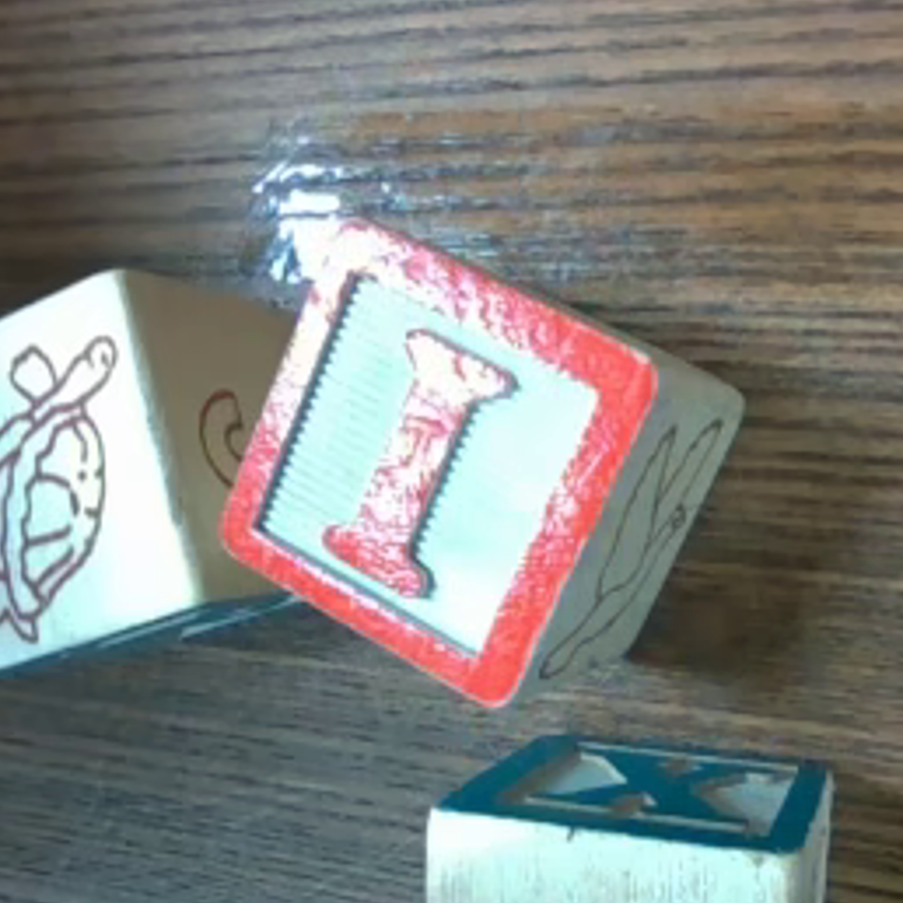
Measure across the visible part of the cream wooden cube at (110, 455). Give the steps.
Actual span ≈ 3.1 cm
Opposite edges: (76, 285), (147, 638)
Span in pixels = √((147 − 76)² + (638 − 285)²) = 360 px
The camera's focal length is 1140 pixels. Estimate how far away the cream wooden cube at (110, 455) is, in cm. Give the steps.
Depth = focal length × actual span ÷ span in pixels = 1140 × 3.1 ÷ 360 = 9.8 cm
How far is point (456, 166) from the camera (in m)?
0.118
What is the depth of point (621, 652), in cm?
11.3
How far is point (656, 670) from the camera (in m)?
0.115
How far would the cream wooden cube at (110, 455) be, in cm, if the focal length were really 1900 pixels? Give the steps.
Depth = focal length × actual span ÷ span in pixels = 1900 × 3.1 ÷ 360 = 16.4 cm
